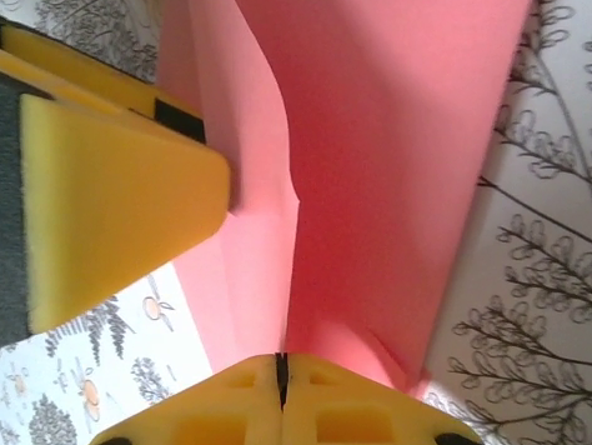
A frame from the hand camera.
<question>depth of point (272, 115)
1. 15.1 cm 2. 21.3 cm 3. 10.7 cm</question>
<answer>3.</answer>
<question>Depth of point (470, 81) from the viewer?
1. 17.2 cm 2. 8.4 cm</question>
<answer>2.</answer>
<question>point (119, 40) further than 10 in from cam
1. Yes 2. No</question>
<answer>2.</answer>
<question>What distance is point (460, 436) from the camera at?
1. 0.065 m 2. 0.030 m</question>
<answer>1.</answer>
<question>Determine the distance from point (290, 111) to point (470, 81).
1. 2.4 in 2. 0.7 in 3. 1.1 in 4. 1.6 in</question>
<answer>4.</answer>
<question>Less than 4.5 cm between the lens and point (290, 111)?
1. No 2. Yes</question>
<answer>1.</answer>
